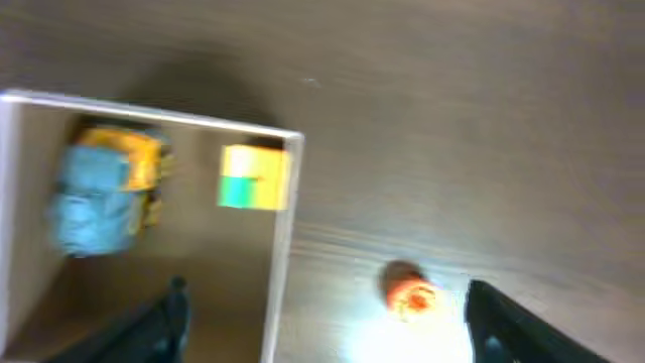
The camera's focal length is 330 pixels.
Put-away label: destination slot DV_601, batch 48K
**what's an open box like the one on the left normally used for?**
It's used for holding things and keeping them together.

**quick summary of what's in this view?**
A blurry view of an open box with a blue and yellow item and a small multicolored block inside, a small orange-red object outside it on a dark surface, and dark gripper fingers at the bottom edge.

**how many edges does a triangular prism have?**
9 edges

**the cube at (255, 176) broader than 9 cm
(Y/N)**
N

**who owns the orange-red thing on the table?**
Can't tell from the photo.

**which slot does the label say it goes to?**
The label says slot DV_601.

